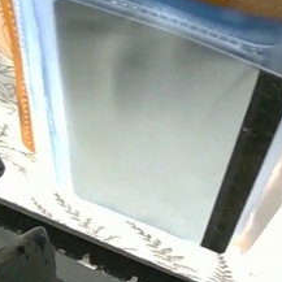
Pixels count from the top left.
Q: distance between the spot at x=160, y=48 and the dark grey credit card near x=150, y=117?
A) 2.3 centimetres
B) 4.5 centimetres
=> A
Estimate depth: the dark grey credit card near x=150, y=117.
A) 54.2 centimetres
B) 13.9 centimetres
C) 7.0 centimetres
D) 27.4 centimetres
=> B
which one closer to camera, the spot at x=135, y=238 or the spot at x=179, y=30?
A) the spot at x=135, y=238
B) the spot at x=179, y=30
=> B
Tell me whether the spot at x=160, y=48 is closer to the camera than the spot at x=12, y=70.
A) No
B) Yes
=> B
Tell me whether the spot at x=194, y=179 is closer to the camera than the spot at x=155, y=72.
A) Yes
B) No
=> B
